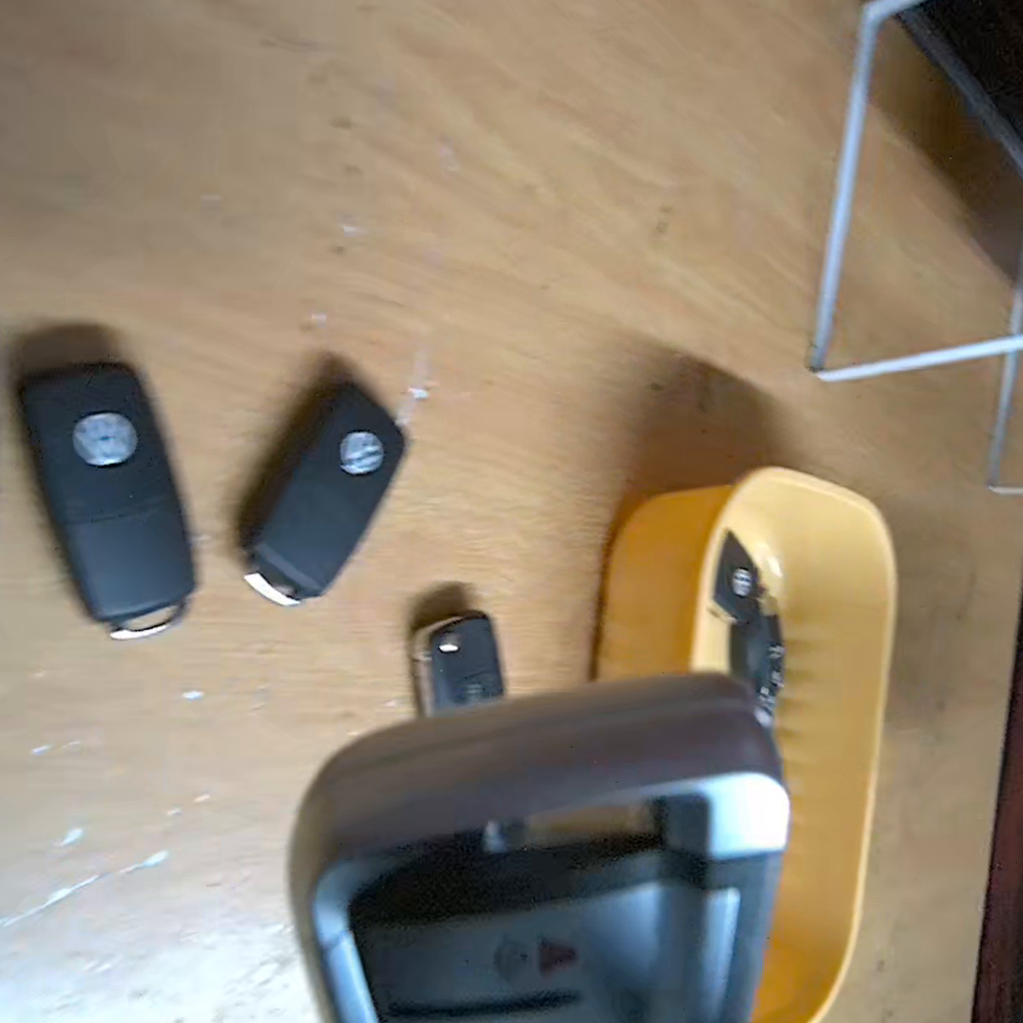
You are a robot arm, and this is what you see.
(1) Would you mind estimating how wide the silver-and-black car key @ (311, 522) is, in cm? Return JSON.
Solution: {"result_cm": 3.2}
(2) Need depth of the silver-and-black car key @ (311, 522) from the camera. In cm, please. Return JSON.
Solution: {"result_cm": 25.6}
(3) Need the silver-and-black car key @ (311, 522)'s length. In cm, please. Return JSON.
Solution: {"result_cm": 6.9}
